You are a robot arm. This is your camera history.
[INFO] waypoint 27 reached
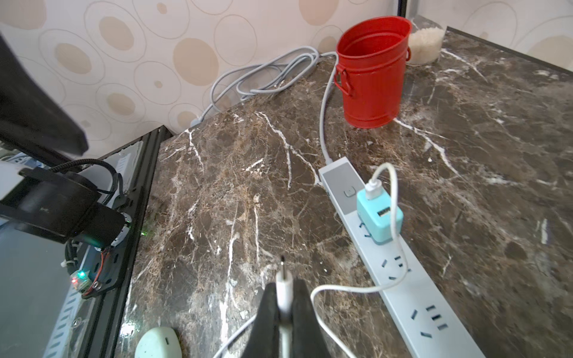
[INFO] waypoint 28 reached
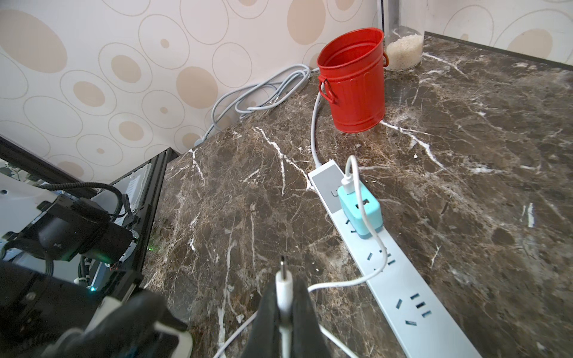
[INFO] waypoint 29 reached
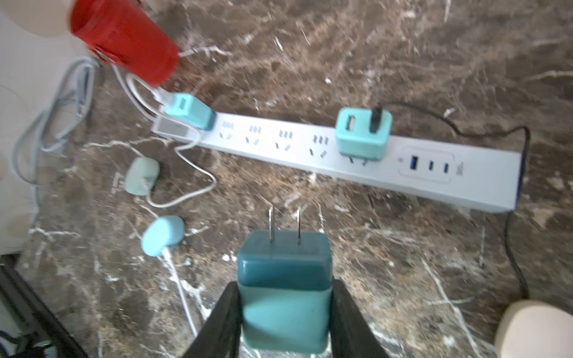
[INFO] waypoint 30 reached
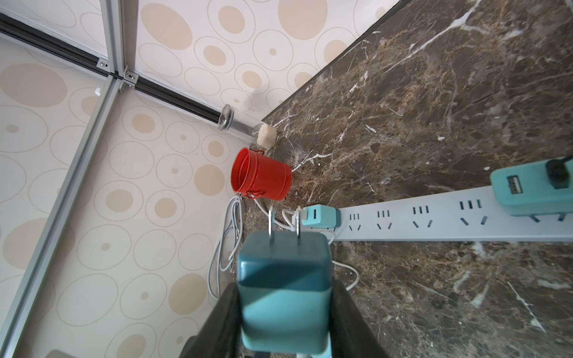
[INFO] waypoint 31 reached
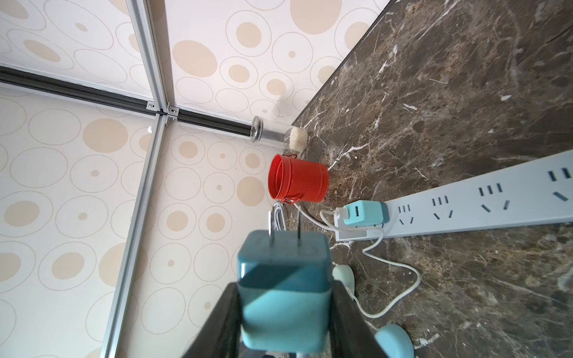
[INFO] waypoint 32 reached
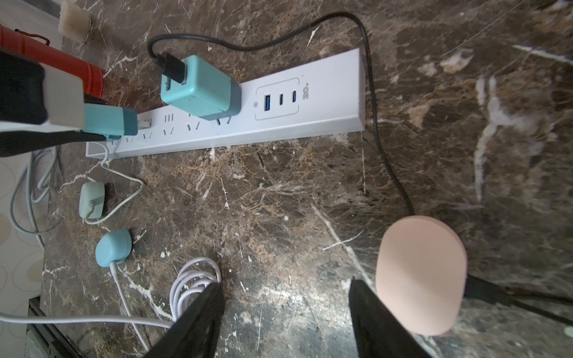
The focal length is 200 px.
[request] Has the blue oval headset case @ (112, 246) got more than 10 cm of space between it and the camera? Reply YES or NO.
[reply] YES
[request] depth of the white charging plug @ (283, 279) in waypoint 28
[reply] 8.2 cm
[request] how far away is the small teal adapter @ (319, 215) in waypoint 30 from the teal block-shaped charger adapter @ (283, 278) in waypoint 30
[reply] 20.0 cm
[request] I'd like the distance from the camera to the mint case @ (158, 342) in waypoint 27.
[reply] 23.0 cm
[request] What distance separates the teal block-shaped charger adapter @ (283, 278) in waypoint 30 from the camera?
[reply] 8.3 cm
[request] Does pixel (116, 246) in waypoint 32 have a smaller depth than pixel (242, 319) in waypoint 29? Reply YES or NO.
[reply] NO
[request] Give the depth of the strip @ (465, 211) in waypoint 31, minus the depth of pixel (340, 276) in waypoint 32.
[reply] 3.6 cm
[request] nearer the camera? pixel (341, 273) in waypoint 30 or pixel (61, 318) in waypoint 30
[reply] Pixel (341, 273) in waypoint 30
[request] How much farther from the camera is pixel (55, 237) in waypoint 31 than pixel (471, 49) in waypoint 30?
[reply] 25.7 cm
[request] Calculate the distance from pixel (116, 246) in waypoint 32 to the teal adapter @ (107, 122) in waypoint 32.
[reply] 17.7 cm
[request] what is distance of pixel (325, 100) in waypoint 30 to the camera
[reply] 44.7 cm
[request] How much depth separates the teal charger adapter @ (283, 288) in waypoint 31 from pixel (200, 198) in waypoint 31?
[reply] 57.7 cm
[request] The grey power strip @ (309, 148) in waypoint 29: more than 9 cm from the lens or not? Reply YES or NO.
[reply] YES
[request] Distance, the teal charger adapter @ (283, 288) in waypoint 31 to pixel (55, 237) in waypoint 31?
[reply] 71.9 cm
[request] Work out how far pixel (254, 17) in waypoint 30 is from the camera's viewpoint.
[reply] 44.2 cm
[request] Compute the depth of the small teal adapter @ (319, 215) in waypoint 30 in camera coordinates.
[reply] 27.7 cm
